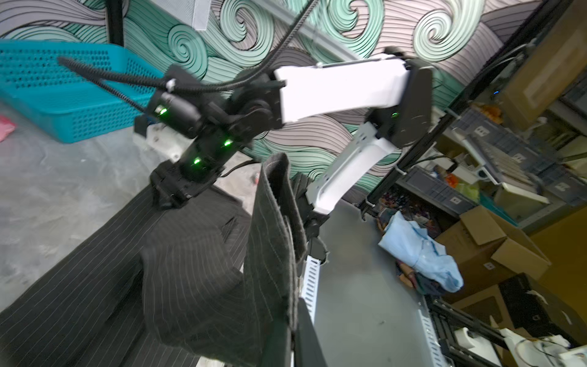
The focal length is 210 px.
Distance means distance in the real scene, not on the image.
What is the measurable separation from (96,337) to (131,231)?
0.162 meters

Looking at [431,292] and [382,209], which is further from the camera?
[382,209]

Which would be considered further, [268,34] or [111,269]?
[268,34]

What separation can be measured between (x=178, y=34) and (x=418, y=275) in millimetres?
1041

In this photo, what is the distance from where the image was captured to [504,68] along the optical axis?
1.529ft

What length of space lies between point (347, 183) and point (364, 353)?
34.9cm

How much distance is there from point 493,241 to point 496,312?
44.6 centimetres

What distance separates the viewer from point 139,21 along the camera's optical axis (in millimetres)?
647

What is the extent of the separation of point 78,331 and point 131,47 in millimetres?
788

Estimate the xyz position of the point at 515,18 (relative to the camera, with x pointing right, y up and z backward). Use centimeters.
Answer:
(53.5, 37.5, -48.5)

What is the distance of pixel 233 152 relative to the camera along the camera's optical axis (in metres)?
0.312

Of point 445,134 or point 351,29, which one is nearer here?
point 351,29

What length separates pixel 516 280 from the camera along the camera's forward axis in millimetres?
1331

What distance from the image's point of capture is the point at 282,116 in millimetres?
279

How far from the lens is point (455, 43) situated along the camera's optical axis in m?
0.530

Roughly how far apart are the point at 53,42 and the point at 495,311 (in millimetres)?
2335

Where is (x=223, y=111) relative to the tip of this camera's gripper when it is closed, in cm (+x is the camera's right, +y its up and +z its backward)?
(-8.5, 14.4, -17.1)

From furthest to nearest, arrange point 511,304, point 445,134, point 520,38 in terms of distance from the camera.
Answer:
1. point 511,304
2. point 445,134
3. point 520,38

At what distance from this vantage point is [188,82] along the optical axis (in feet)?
0.815

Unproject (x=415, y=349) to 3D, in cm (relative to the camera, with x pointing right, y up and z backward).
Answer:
(31.2, -37.2, -50.7)

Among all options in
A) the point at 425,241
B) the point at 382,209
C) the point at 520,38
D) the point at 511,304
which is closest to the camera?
the point at 520,38

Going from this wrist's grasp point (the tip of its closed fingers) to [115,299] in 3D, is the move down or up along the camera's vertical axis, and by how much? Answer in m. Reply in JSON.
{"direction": "down", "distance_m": 0.111}

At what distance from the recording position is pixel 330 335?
439 millimetres

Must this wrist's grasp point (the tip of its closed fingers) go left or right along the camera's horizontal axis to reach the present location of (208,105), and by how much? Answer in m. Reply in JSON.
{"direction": "left", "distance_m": 0.101}

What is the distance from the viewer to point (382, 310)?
544mm

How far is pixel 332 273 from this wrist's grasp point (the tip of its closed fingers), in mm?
503

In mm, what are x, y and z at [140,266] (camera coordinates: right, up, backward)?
(-264, -129, -363)
